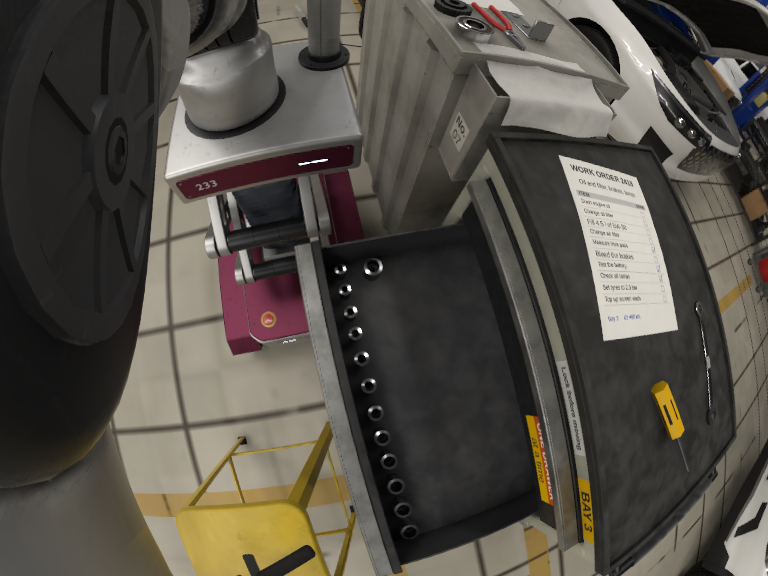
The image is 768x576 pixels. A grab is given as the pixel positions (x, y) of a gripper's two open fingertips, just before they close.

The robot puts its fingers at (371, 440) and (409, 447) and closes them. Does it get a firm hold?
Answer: No

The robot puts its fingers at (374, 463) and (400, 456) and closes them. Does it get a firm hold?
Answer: Yes

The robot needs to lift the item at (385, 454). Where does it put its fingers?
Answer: [[374, 463], [398, 450]]

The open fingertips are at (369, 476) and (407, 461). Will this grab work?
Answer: No

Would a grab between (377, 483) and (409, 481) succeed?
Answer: Yes

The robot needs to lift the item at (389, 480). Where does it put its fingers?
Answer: [[381, 486], [406, 475]]

